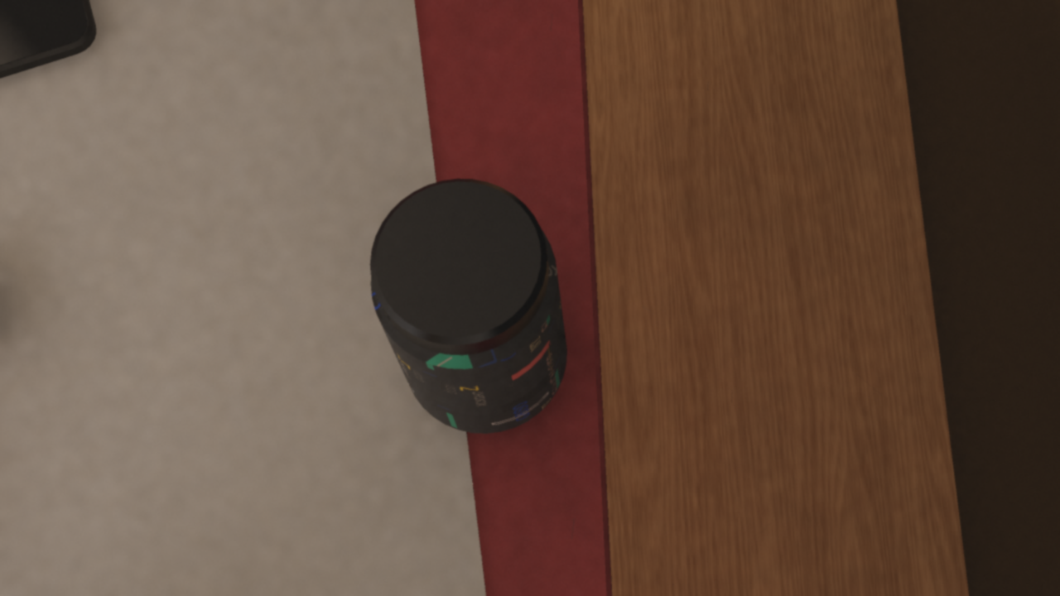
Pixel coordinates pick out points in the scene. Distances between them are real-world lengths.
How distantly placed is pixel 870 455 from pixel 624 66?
0.402 meters

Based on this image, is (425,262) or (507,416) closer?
(425,262)

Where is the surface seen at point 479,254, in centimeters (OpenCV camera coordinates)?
(-1.7, -1.4, 53.1)

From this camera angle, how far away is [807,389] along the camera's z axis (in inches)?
52.44

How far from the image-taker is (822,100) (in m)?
1.417

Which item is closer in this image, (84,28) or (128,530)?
(128,530)

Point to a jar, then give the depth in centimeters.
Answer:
(470,304), 52.5 centimeters

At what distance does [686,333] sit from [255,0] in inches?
28.41

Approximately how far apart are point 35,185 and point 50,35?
0.065 meters

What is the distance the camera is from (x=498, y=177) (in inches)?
26.05

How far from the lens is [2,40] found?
68.5cm

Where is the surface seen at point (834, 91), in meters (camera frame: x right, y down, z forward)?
(0.264, -0.180, 1.419)

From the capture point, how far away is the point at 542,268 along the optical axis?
0.529 m

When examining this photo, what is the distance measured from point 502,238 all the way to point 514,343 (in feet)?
0.116

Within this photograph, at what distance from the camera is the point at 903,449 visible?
1311 millimetres

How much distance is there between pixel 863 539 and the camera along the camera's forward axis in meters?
1.289

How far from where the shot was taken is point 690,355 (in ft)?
4.421

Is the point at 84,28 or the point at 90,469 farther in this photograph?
the point at 84,28
